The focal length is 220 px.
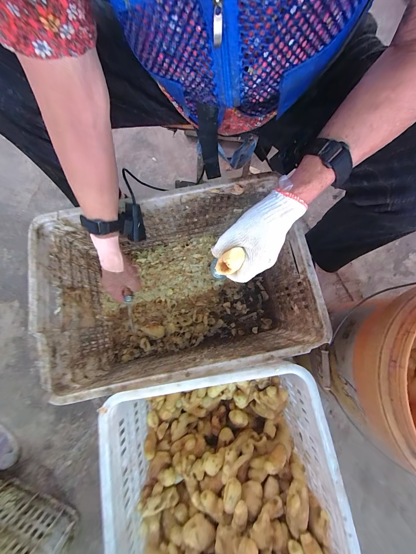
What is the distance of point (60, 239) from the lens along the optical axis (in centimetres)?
48.5

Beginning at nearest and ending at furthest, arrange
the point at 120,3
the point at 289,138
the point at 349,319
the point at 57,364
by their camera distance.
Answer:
the point at 120,3
the point at 289,138
the point at 57,364
the point at 349,319

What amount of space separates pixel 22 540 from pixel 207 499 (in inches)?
18.00

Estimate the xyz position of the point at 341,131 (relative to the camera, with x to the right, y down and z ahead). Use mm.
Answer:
(153, -168, 254)

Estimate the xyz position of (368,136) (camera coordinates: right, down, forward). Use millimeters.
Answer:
(180, -158, 248)

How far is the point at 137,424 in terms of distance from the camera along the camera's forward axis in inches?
18.39

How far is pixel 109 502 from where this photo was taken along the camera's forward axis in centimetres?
32.6

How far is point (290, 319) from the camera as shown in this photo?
53.3 centimetres

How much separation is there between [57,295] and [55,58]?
15.76 inches

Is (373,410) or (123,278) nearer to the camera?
(373,410)

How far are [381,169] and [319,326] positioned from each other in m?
0.258

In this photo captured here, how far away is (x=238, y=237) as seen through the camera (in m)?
0.292

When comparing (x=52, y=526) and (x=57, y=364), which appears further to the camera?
(x=52, y=526)

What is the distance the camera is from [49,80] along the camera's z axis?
23.4 cm

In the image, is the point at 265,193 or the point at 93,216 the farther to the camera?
the point at 265,193

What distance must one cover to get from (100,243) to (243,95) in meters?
0.316

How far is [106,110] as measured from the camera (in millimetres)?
292

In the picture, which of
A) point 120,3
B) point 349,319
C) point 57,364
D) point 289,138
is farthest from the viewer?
point 349,319

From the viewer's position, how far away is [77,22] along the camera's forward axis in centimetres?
18.9

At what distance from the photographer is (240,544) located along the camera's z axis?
351mm

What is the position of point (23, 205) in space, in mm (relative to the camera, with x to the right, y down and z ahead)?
(-637, -248, 746)

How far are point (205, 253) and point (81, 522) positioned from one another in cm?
79.8

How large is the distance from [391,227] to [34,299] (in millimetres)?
613
